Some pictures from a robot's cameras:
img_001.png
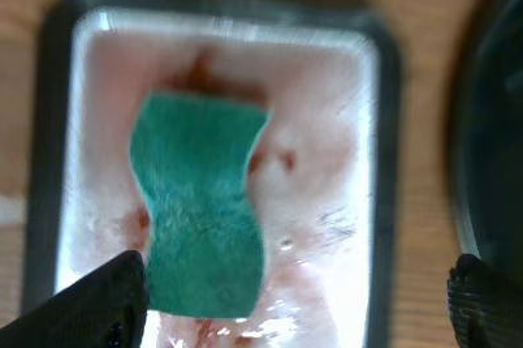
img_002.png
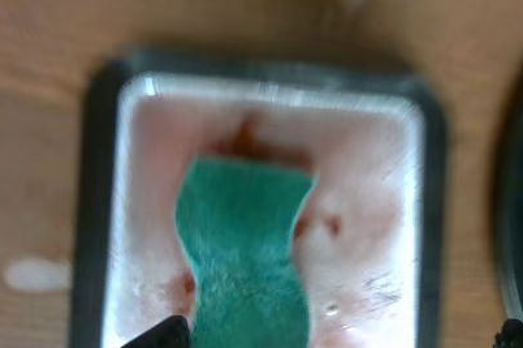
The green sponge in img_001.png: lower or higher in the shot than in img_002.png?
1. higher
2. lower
1. higher
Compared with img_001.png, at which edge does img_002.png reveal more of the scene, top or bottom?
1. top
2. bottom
1. top
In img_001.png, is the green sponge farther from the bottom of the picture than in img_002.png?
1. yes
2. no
1. yes
